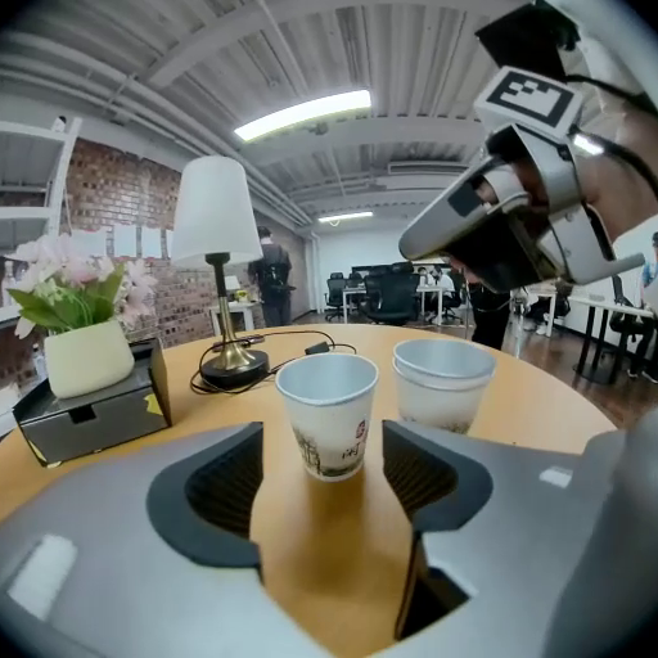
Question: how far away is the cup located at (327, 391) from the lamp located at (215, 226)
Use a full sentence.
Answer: Measured in 3D, the distance from the lamp located at (215, 226) to the cup located at (327, 391) is 0.262 metres.

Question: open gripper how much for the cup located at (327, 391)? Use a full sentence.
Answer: The real-world width of the cup located at (327, 391) is close to 0.051 metres.

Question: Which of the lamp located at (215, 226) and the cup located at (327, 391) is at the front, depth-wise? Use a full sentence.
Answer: In the comparison between the lamp located at (215, 226) and the cup located at (327, 391), the closer to the camera is the cup.

